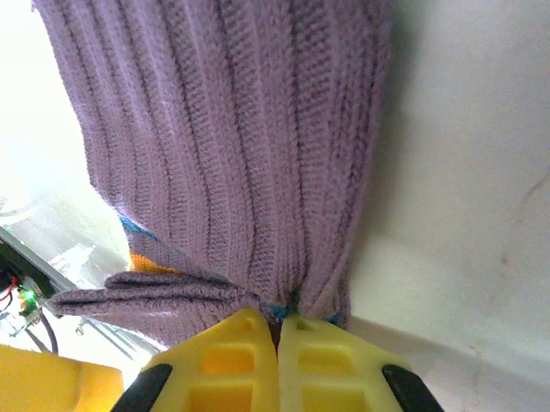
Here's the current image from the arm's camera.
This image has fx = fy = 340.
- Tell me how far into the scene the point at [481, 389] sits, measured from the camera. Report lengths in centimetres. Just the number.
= 7.2
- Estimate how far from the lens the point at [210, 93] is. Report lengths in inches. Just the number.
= 2.5
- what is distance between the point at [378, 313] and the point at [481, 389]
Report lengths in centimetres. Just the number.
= 2.6
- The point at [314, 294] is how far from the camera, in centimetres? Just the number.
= 7.5
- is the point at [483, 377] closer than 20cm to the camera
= Yes
